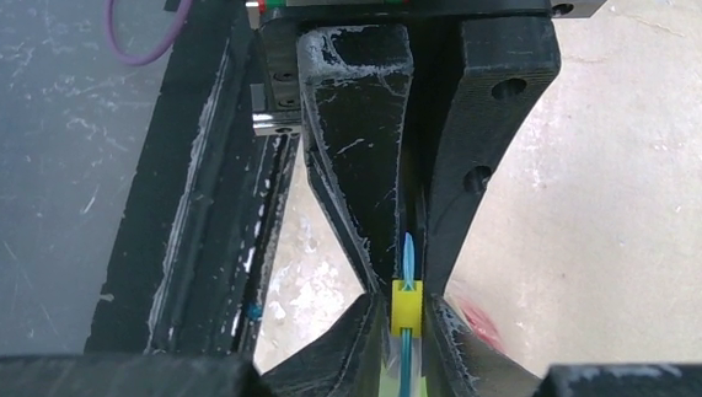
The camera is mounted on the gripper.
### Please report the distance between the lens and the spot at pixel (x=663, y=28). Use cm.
Roughly 36cm.

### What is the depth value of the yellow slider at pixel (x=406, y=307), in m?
Roughly 0.14m.

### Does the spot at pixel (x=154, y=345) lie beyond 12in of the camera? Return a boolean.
True

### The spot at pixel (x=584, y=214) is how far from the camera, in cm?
Roughly 35cm.

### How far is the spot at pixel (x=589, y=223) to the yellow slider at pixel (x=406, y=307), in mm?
Roughly 259mm.

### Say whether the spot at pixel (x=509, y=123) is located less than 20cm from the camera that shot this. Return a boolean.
True

